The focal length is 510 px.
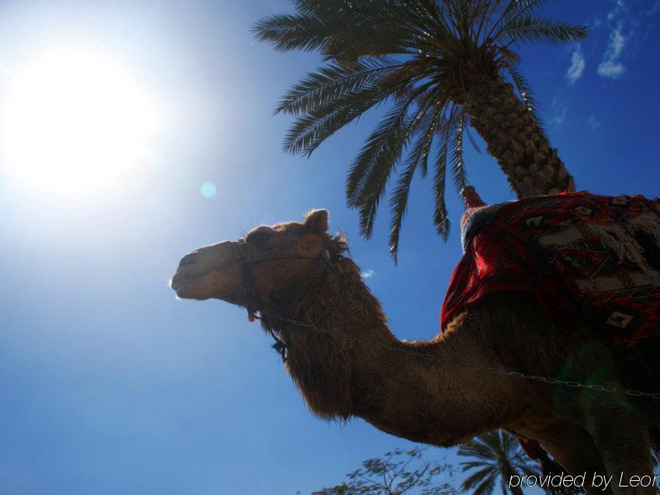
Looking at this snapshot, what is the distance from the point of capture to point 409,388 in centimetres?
290

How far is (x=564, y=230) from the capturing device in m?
3.44

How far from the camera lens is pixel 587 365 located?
299 cm

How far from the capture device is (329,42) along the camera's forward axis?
7.66 m

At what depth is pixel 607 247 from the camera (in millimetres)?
3330

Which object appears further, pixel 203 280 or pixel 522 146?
pixel 522 146

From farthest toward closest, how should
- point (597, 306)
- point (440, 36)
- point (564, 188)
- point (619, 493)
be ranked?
point (440, 36) > point (564, 188) > point (597, 306) > point (619, 493)

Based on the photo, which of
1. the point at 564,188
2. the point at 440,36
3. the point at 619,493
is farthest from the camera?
the point at 440,36

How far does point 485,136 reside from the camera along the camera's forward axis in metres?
7.71

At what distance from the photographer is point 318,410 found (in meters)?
3.03

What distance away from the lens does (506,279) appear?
3231 millimetres

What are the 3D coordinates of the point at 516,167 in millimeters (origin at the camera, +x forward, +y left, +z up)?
(7196, -2629, 1122)

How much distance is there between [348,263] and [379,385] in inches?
37.2

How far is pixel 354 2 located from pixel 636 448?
6784 mm

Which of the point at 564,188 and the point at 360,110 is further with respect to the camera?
the point at 360,110

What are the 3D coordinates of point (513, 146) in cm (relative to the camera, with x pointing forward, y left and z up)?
(719, -259, 143)

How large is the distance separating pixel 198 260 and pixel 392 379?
1448mm

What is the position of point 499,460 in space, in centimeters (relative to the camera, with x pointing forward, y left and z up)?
(1886, -626, -788)

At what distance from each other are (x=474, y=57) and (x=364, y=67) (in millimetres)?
1755

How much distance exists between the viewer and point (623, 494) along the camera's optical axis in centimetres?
256

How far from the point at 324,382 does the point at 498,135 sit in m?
5.58

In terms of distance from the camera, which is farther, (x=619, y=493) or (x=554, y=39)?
(x=554, y=39)

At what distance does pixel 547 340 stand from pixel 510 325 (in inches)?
9.3
